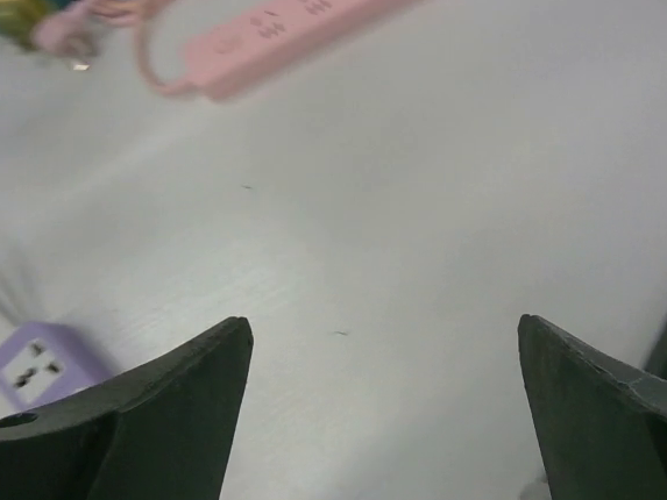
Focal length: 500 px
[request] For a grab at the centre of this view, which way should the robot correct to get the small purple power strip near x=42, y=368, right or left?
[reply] left
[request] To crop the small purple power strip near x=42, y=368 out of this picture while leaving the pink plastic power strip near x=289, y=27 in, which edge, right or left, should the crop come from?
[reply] left
